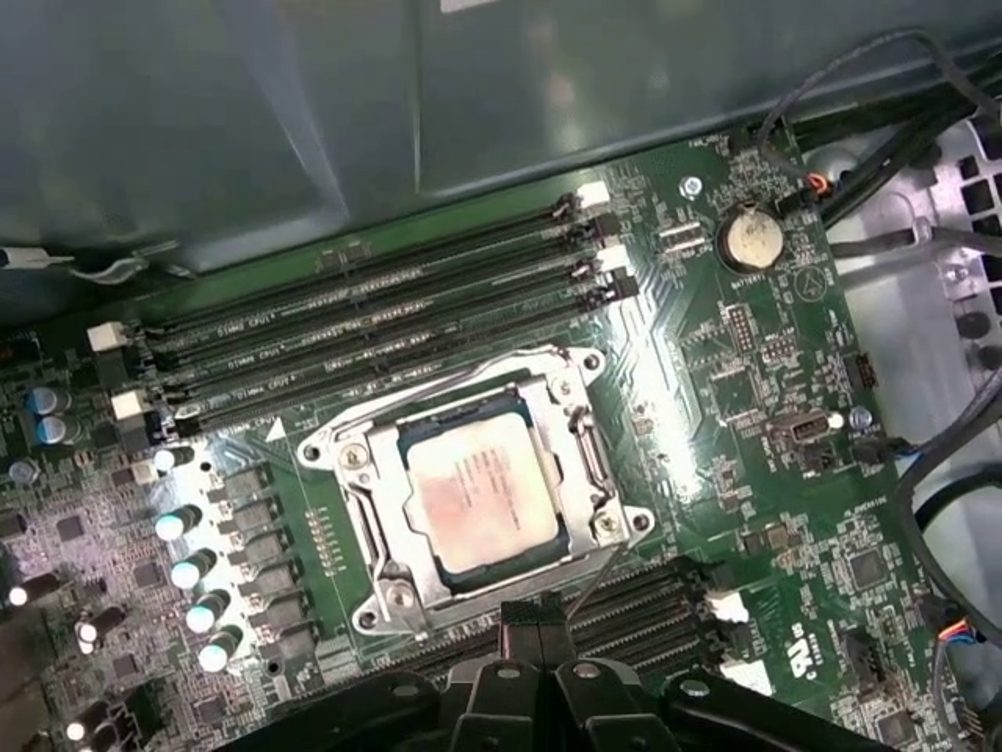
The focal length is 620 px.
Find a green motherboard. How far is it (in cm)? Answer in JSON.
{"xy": [752, 441], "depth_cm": 21.4}
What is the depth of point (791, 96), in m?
0.186
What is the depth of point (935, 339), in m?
0.239
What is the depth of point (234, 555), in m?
0.191
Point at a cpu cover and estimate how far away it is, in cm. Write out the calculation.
Pixel: (583, 472)
Endpoints: (354, 531), (604, 448)
Size in pixels = sqrt((604 - 354)^2 + (531 - 448)^2) = 263 px
True size ≈ 8.3 cm
Distance from the camera = focal length * true size / size in pixels = 620 * 8.3 / 263 = 19.6 cm
